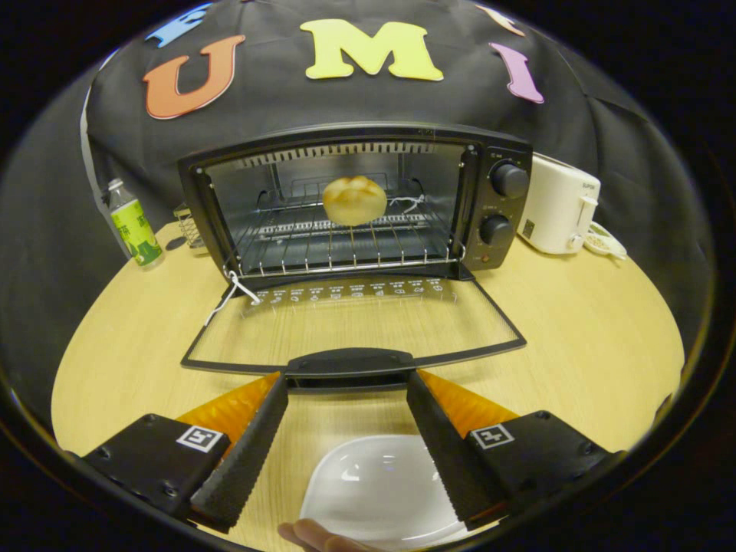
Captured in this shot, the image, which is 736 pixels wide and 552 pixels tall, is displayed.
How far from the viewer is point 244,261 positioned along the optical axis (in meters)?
0.254

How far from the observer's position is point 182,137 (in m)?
0.391

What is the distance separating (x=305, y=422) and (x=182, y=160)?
10.57 inches

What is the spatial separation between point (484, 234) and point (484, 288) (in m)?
0.085

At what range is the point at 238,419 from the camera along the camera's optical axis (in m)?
0.081

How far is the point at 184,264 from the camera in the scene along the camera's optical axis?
34.5 centimetres

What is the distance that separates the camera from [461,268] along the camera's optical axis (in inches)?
10.50

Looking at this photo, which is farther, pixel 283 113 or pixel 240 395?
pixel 283 113

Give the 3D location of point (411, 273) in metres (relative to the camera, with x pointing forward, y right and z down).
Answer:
(0.274, 0.048, -0.004)

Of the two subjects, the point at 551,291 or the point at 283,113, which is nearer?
the point at 551,291

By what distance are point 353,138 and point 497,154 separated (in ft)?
0.415

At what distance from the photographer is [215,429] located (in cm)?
6.8

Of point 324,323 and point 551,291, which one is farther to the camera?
point 551,291

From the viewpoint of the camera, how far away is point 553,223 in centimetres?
29.3

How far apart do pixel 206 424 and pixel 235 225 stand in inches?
9.13

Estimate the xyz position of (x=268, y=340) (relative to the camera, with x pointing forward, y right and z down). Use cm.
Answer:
(22.4, -9.6, 7.1)

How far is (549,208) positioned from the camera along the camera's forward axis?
0.283m
